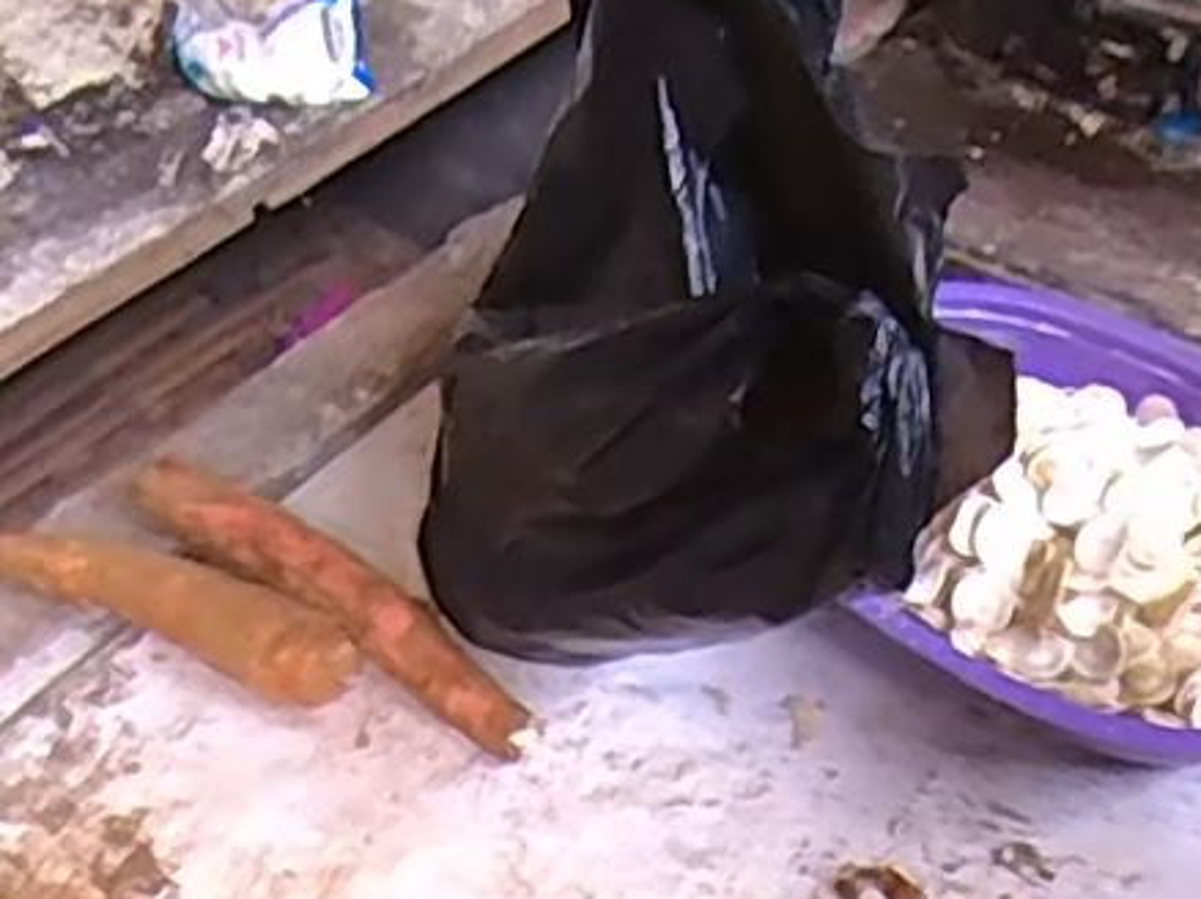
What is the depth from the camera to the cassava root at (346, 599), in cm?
71.1
